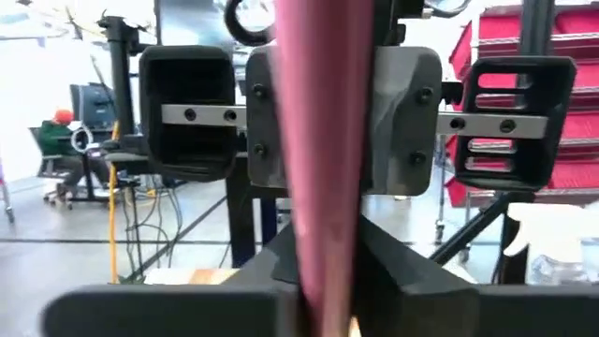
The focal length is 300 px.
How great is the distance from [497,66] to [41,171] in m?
4.71

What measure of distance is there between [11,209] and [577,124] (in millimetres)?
5510

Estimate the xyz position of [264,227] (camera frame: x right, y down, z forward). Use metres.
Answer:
(-0.166, 0.246, 1.335)

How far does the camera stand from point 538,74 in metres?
0.14

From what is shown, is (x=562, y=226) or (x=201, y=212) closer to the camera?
(x=562, y=226)

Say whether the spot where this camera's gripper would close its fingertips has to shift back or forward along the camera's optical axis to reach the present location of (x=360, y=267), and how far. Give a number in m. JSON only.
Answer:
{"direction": "back", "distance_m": 0.030}

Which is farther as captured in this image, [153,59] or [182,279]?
[182,279]

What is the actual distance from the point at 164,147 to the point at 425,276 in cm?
14.9

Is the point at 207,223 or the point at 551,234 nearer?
the point at 551,234

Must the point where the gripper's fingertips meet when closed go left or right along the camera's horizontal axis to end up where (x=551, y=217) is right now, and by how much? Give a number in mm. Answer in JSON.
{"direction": "right", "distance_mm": 251}

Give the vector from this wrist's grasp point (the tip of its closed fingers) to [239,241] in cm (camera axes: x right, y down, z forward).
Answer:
(-19.8, 18.7, 79.5)

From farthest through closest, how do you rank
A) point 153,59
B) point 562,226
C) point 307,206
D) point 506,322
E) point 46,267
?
point 46,267, point 562,226, point 153,59, point 307,206, point 506,322

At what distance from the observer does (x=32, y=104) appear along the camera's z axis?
3.47 meters

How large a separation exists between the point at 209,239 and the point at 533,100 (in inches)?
108.91

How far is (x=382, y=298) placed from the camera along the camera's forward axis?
2.65 inches

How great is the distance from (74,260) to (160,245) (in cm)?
61.7

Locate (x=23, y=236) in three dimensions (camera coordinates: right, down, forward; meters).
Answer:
(-2.608, 0.603, 2.810)

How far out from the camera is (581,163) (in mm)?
2105

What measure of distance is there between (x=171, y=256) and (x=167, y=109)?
2.50m

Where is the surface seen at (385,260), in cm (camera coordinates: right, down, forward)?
(1.9, 2.0, 6.8)

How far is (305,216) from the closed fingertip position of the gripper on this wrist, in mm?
47

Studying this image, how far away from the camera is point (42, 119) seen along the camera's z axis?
3.51m

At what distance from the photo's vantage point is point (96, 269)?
7.196 ft

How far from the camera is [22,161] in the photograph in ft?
11.69

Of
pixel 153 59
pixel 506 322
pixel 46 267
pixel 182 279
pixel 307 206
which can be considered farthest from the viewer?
pixel 46 267

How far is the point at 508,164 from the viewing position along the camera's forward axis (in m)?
0.15

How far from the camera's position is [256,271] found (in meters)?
0.06
